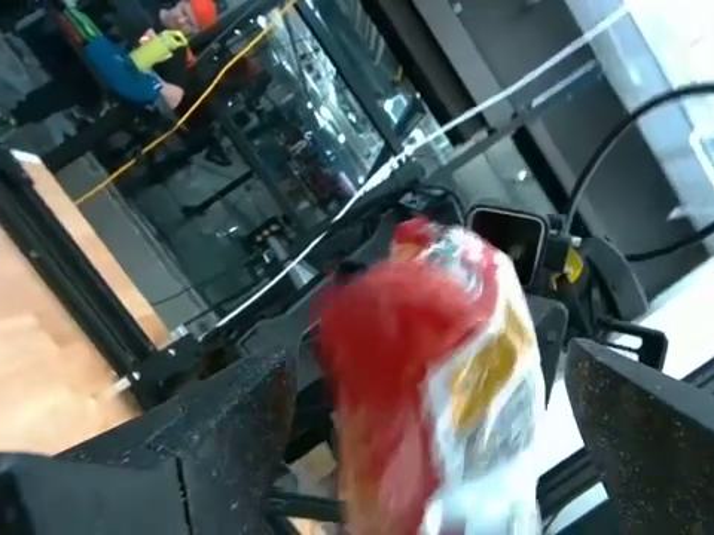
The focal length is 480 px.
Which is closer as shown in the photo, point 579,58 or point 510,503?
point 510,503

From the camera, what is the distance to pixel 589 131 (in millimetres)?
2950

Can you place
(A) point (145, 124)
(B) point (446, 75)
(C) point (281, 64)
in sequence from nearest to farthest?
(A) point (145, 124) → (B) point (446, 75) → (C) point (281, 64)

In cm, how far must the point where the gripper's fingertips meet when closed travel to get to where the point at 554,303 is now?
15.9

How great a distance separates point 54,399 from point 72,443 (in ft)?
0.151

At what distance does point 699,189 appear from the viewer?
2.846 meters

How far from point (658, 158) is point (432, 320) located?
3570 mm

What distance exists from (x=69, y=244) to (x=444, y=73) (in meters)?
2.477

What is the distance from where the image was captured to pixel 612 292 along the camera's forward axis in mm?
323

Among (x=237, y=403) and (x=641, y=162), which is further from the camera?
(x=641, y=162)

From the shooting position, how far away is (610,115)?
115.81 inches

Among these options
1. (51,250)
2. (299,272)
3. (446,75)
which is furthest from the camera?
(446,75)

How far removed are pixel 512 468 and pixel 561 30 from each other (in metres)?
3.270

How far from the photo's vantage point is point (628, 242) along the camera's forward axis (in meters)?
3.085

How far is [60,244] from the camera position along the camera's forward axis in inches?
23.76

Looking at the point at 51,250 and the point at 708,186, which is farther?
the point at 708,186

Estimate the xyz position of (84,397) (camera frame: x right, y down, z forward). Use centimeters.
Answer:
(-27.4, 13.1, 49.5)

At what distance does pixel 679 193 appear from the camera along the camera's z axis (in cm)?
303.1

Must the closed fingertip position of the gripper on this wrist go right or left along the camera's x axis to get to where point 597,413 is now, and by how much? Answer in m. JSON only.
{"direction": "right", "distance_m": 0.029}

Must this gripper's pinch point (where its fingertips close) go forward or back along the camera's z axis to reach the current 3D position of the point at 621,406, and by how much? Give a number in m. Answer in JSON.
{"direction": "back", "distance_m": 0.027}

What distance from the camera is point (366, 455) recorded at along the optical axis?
0.091 meters

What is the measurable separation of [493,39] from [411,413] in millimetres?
3093

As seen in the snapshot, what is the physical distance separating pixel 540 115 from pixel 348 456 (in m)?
3.201

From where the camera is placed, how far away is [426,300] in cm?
9.0

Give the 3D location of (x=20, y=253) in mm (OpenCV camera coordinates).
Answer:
(-370, -16, 548)

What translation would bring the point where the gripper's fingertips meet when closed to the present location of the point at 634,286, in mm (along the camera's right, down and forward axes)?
(178, -7, 217)

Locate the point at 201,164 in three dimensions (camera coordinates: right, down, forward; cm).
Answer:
(-110.6, -74.0, 351.4)
